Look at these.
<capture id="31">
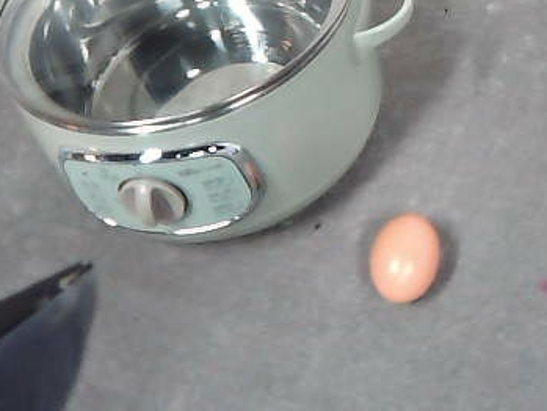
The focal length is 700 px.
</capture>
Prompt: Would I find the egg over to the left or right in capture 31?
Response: right

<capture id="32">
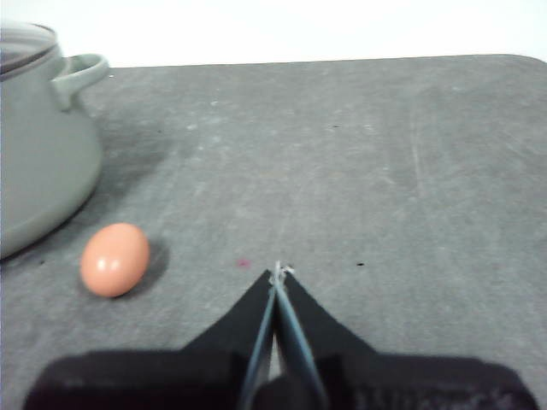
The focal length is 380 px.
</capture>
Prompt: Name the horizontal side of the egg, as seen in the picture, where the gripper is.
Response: right

